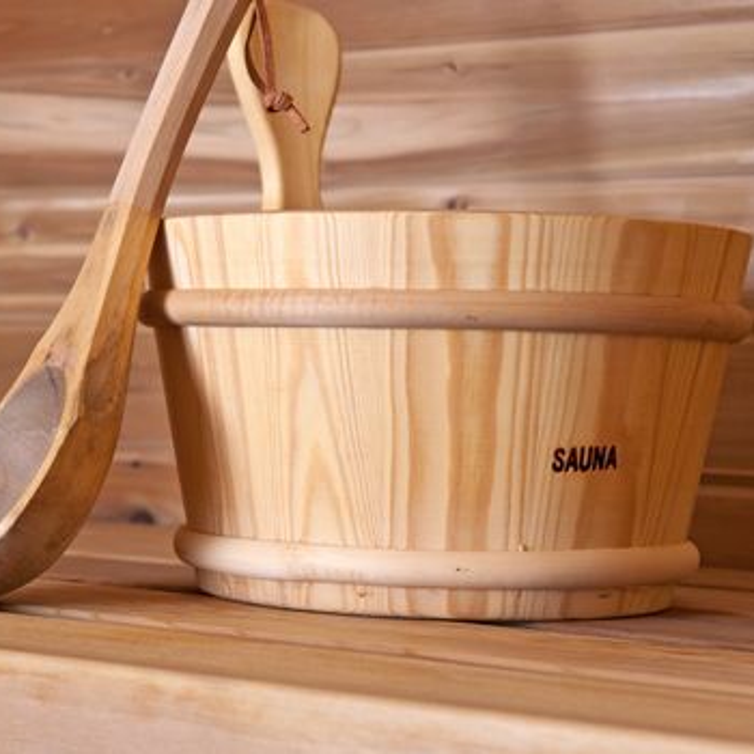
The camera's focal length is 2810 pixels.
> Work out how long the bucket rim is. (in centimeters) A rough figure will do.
25 cm
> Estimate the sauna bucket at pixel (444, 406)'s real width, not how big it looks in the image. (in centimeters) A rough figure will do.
23 cm
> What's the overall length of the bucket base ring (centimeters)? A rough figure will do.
22 cm
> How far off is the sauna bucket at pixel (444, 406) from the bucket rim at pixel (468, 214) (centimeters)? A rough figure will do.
8 cm
